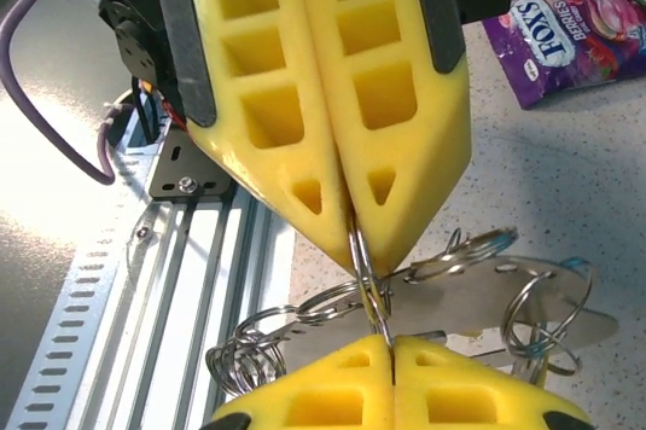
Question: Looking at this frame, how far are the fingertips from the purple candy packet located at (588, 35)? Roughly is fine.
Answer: Looks like 42 centimetres.

